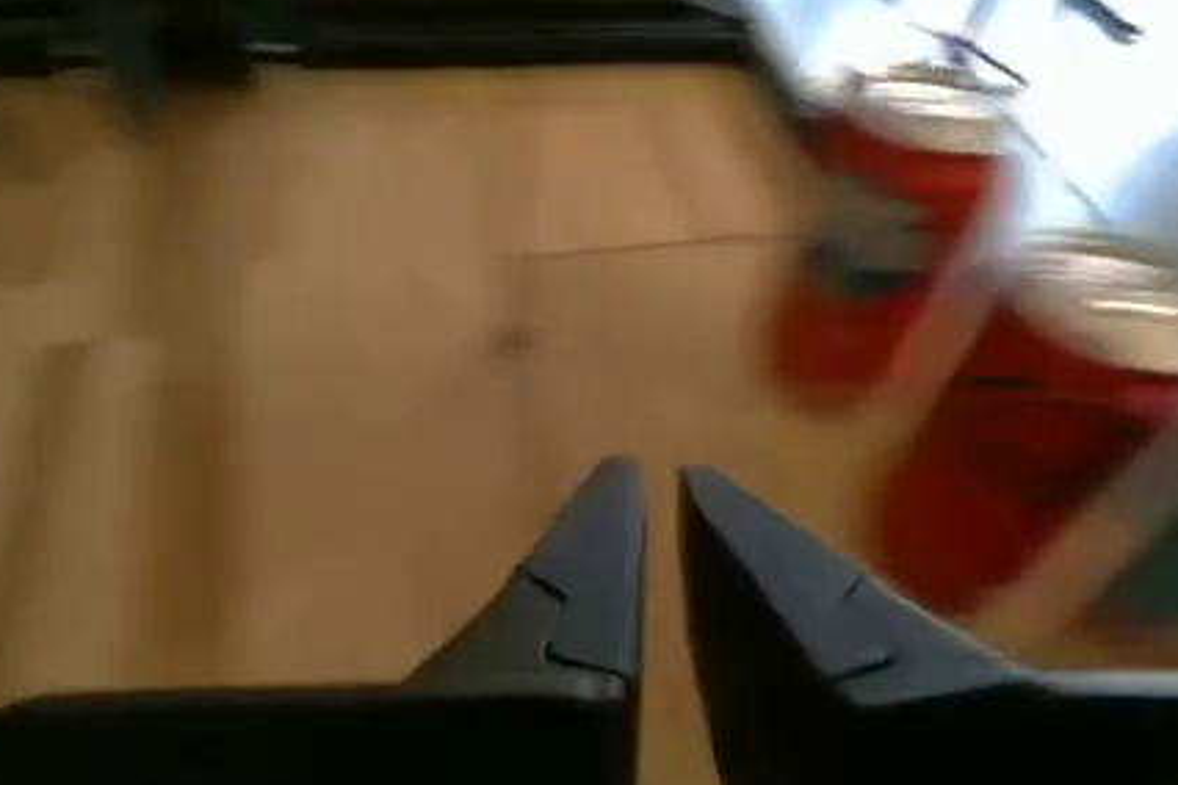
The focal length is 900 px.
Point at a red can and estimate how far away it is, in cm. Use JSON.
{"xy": [905, 131], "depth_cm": 27.6}
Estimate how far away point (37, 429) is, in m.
0.36
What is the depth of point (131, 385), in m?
0.38
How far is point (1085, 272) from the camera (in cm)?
23.7
